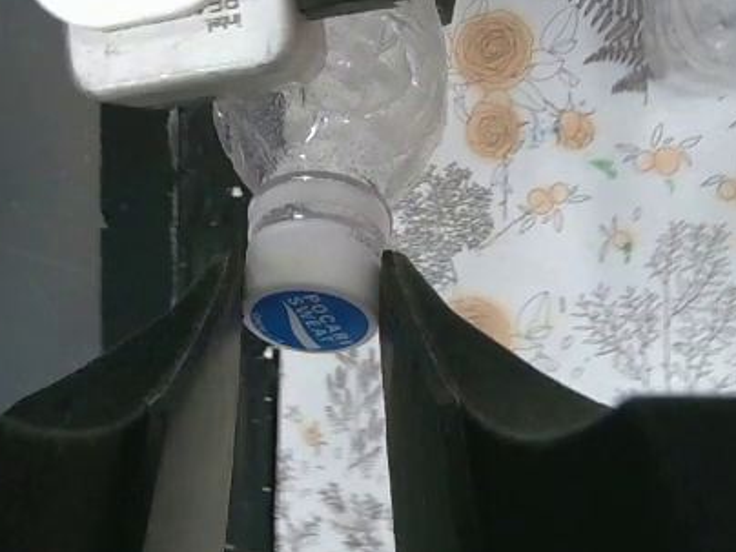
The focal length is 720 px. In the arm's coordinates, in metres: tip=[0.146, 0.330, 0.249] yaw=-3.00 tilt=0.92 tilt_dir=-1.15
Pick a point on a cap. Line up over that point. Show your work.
Cap: pixel (317, 228)
Going straight down, the gripper lands at: (314, 269)
Offset right in the picture: about 0.003 m
Offset up in the picture: about 0.010 m
Picture right, in the arm's axes = (cos(yaw), sin(yaw)) = (cos(-3.00), sin(-3.00)) = (-0.990, -0.141)
Picture up, in the arm's axes = (-sin(yaw), cos(yaw)) = (0.141, -0.990)
Move = offset right * picture right + offset up * picture up = 0.003 * (-0.990, -0.141) + 0.010 * (0.141, -0.990) = (-0.002, -0.010) m
Target = tip + move = (0.146, 0.330) + (-0.002, -0.010) = (0.144, 0.320) m
Distance to move = sqrt((-0.002)^2 + (-0.010)^2) = 0.010 m
Lined up to begin with (within 0.02 m)? 0.010 < 0.02, so yes
